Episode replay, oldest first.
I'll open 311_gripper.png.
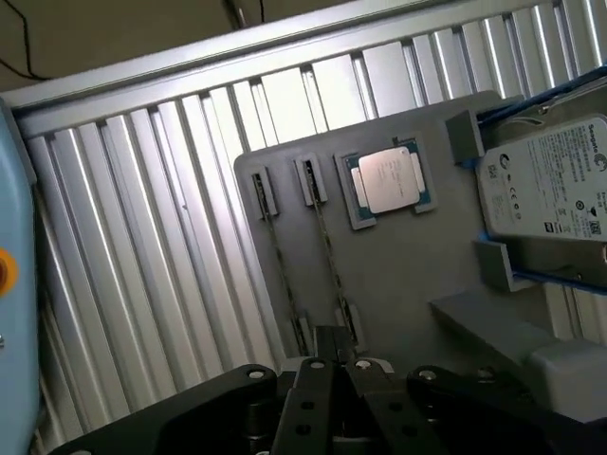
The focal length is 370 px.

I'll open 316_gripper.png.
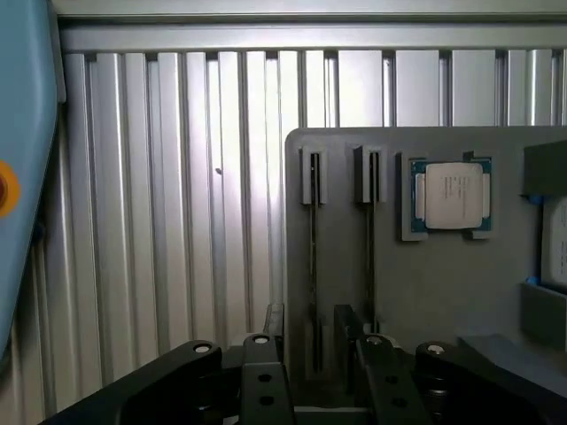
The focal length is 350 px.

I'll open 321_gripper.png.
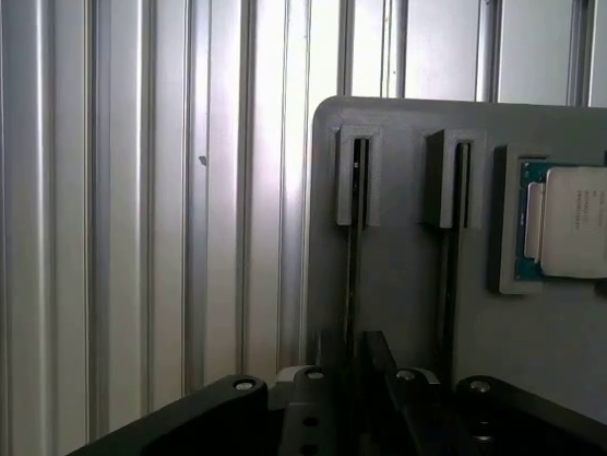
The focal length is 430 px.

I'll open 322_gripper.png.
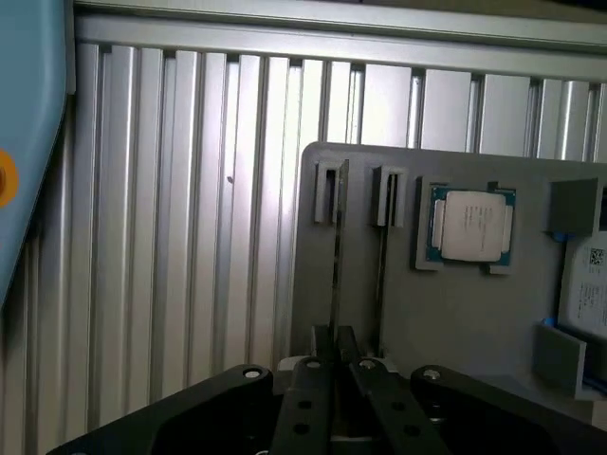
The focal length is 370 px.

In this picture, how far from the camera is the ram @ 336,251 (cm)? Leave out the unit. 23.6
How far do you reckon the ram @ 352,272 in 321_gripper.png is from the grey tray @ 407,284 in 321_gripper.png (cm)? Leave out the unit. 2.4
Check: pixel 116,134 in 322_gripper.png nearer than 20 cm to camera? no
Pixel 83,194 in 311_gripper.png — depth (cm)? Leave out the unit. 28.1
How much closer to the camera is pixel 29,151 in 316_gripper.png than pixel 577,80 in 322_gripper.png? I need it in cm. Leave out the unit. 5.0
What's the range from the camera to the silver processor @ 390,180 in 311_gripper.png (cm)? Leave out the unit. 26.6
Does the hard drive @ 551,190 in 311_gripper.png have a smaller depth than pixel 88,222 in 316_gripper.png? yes
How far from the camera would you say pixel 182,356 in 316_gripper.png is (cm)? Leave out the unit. 9.7
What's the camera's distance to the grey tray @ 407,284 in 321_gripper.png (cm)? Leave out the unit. 17.3
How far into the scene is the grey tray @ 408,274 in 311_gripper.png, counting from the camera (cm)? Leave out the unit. 28.4
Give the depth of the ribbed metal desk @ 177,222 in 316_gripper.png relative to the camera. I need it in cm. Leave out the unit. 23.8
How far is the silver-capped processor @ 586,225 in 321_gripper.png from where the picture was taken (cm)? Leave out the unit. 15.8
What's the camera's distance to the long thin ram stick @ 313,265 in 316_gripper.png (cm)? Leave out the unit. 23.2
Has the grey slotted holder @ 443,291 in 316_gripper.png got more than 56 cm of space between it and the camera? no
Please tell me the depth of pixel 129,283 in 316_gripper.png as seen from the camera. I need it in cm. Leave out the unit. 23.8
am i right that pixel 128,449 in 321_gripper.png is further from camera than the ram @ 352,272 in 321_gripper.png no
